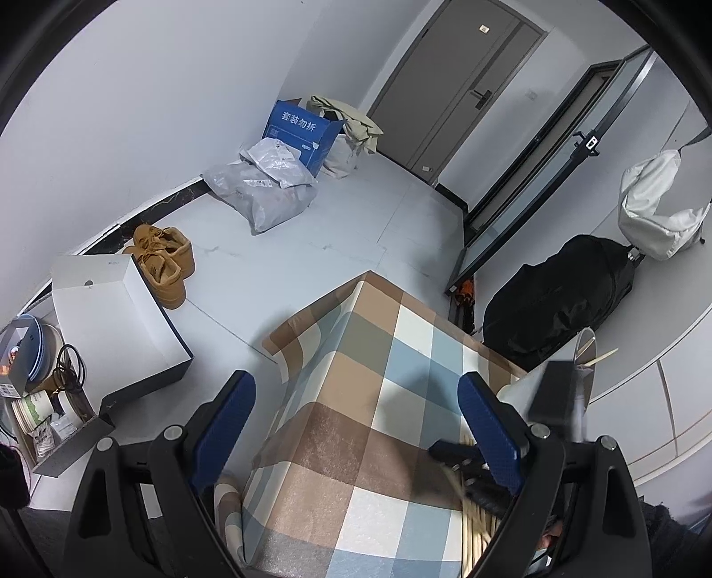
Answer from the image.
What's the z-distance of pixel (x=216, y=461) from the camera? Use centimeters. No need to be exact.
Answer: about 7 cm
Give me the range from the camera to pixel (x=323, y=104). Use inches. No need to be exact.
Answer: about 48 in
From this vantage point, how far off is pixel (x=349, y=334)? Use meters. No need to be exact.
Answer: about 0.31 m
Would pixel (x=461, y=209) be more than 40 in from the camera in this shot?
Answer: yep
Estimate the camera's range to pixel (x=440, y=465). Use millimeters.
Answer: about 259 mm
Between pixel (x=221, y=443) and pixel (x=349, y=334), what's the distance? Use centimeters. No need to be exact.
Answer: about 24 cm
